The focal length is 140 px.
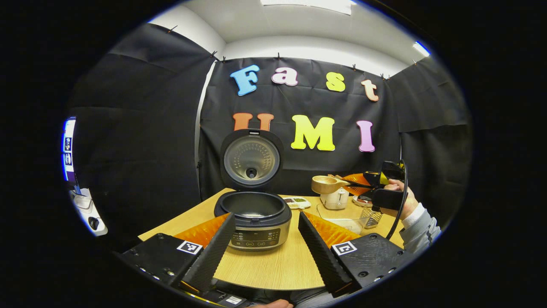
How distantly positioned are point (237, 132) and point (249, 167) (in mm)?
149

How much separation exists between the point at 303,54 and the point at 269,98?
672 mm

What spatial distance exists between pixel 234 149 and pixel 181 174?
2.248 ft

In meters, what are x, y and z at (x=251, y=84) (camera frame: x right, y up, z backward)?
(-0.177, 0.645, -0.975)

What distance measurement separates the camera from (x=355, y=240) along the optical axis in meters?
0.06

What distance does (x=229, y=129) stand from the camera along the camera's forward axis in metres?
0.98

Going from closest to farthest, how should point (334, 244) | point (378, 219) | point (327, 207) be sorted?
point (334, 244) → point (378, 219) → point (327, 207)

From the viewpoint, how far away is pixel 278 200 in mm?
418

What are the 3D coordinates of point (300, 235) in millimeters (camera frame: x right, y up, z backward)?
(95, -321, -393)

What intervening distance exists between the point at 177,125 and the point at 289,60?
1090 mm

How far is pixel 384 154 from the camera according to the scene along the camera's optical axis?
82.4 centimetres

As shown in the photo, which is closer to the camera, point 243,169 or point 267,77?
point 243,169

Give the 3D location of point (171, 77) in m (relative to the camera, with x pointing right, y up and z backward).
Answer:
(-0.700, 0.599, -0.594)

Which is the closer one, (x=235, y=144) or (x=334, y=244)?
(x=334, y=244)

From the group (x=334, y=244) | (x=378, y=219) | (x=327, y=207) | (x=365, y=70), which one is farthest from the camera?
(x=365, y=70)

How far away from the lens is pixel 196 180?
3.139 ft

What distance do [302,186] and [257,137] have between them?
2.202 ft

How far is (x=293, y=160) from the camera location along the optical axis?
96.6 cm

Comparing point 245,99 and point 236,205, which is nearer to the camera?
point 236,205

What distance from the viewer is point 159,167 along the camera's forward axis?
65.9cm

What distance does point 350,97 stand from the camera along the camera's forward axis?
913 millimetres

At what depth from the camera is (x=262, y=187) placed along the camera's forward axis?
48.0 cm

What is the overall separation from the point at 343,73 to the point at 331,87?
0.25 m
